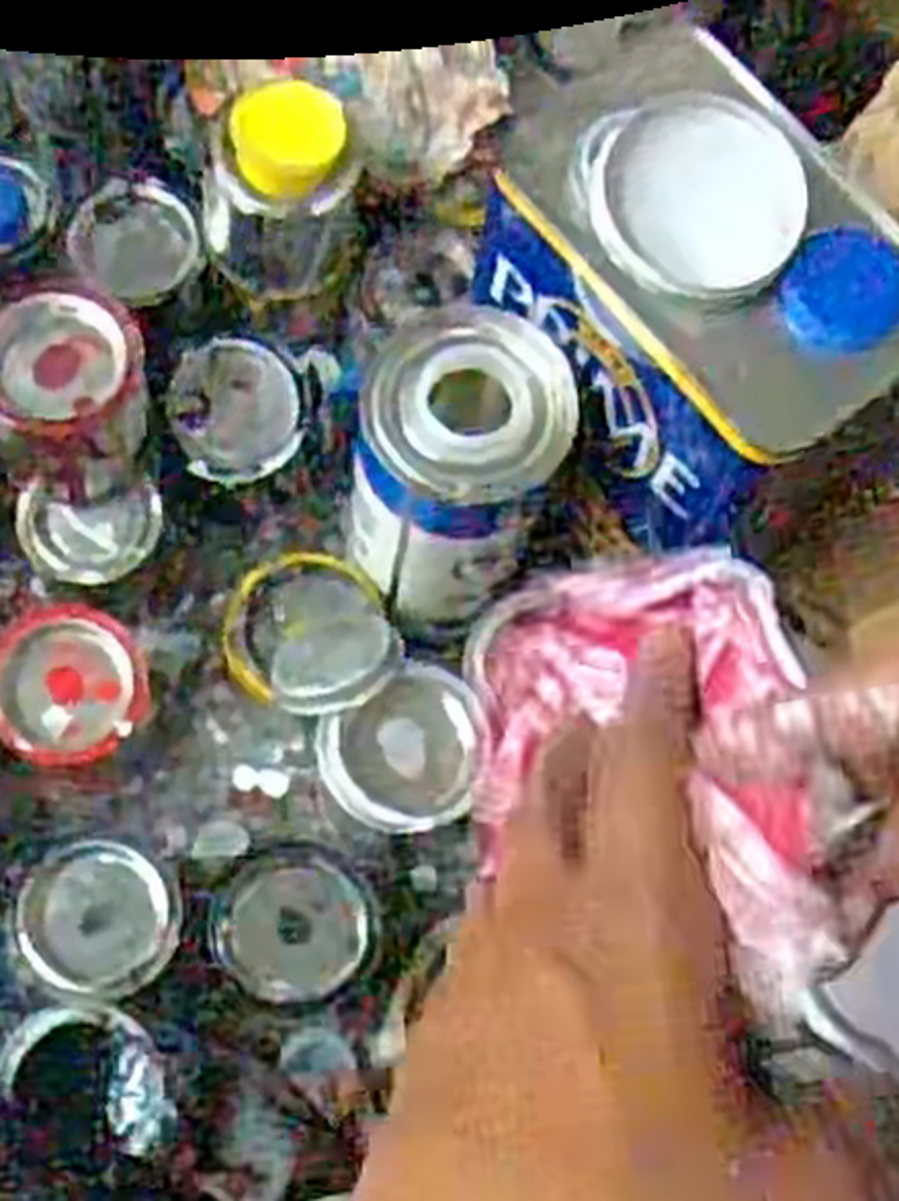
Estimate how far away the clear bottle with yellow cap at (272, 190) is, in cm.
72.7
